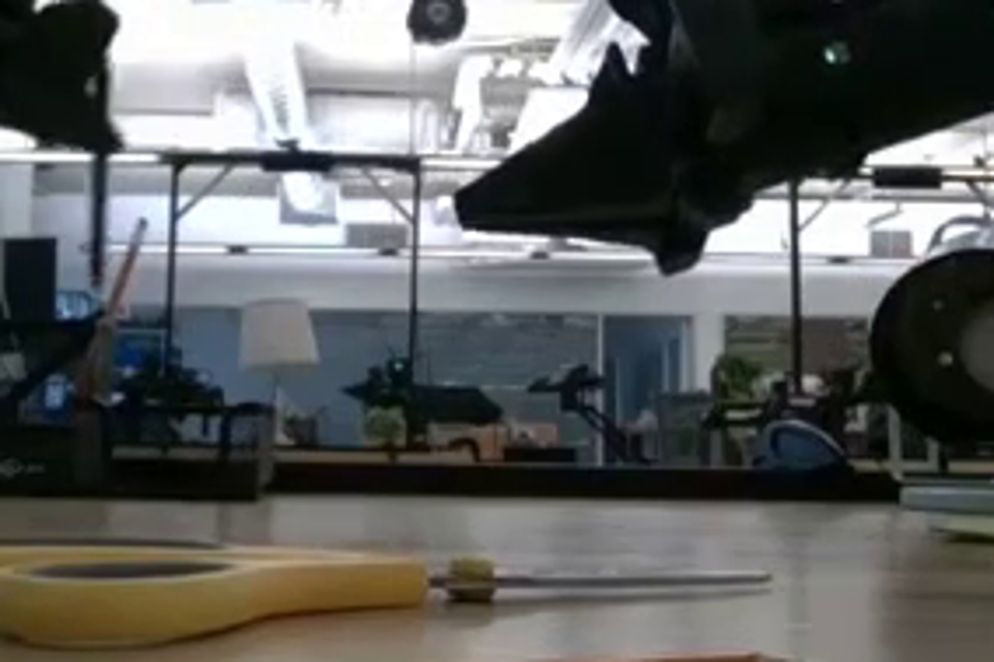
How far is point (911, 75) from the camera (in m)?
0.387
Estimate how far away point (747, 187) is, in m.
0.409
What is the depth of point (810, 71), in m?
0.388
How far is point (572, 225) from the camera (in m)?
0.423
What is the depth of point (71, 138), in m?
0.656
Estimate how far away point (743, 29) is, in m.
0.328
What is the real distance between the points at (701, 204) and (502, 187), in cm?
10.2
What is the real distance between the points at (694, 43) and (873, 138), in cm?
10.8
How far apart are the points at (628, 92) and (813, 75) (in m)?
0.063
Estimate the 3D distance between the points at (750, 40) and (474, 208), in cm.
12.3
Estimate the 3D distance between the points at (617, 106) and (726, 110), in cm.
7.6
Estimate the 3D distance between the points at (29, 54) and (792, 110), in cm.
36.8
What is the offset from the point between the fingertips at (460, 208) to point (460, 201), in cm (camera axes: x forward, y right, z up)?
-0.4, 0.0, 0.2
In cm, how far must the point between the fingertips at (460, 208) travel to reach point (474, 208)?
0.9
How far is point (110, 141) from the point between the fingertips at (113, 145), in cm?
1.1
